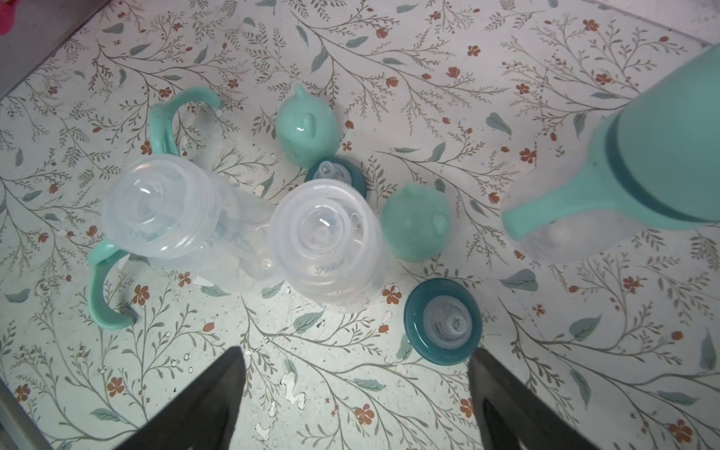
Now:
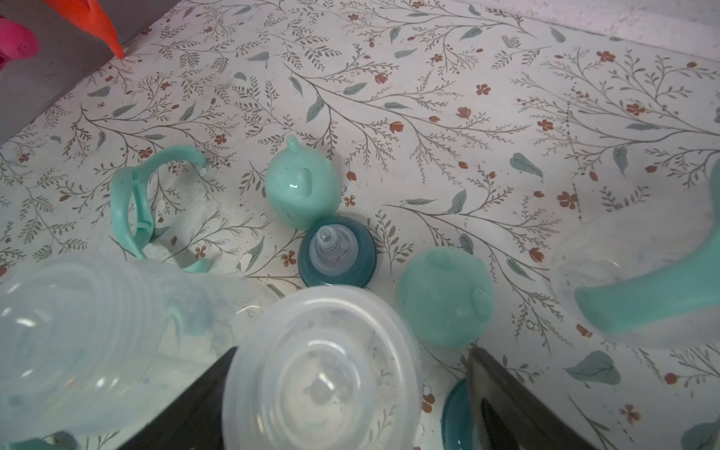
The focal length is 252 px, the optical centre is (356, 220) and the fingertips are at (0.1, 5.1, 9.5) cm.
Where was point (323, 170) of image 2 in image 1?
[326, 117]
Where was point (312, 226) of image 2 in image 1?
[314, 165]
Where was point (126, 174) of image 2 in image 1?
[160, 109]
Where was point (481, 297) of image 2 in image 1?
[439, 219]
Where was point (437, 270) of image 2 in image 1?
[410, 199]
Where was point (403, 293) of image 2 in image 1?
[384, 218]
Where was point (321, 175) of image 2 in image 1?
[324, 121]
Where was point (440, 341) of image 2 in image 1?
[408, 254]
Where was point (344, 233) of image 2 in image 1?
[341, 170]
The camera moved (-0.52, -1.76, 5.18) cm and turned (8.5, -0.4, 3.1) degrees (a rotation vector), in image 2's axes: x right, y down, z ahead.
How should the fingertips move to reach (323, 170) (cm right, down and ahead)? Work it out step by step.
In image 1: (326, 117)
Lens distortion: small, but non-square pixels can throw off triangulation
Estimated depth ≈ 21.2 cm
Right of the camera ≈ -2.8 cm
Down from the camera ≈ -4.0 cm
From the fingertips = (right, down, depth) - fingertips = (-2.8, -4.0, 21.2) - (0.1, 5.1, 9.5) = (-2.9, -9.1, 11.7) cm
Between the fingers? no
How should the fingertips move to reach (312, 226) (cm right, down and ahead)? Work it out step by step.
In image 1: (314, 165)
Lens distortion: small, but non-square pixels can throw off triangulation
Estimated depth ≈ 22.6 cm
Right of the camera = (x - centre x) · depth / focal length = (312 - 356) · 22.6 / 252 = -3.9 cm
Down from the camera = (y - centre y) · depth / focal length = (226 - 220) · 22.6 / 252 = 0.5 cm
From the fingertips = (right, down, depth) - fingertips = (-3.9, 0.5, 22.6) - (0.1, 5.1, 9.5) = (-4.0, -4.6, 13.1) cm
Between the fingers? no
